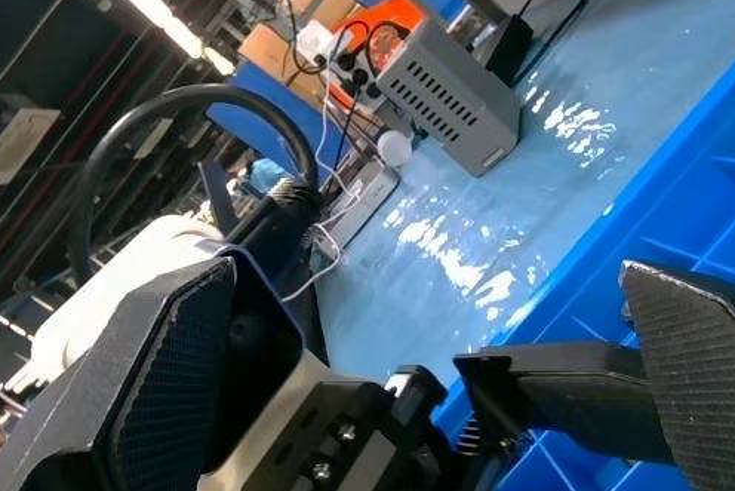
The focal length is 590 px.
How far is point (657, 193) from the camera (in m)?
0.301
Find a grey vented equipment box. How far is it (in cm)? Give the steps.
Location: (434, 82)
Edge pixels: (398, 49), (510, 149)
Apparent size = sqrt((510 - 398)**2 + (149 - 49)**2) = 150 px
Physical size ~ 17.6 cm
Depth = focal length * physical size / apparent size = 590 * 17.6 / 150 = 69.2 cm
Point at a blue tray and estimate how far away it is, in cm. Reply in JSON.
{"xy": [704, 208], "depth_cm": 29.7}
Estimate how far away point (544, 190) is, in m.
0.541
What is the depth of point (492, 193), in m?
0.647
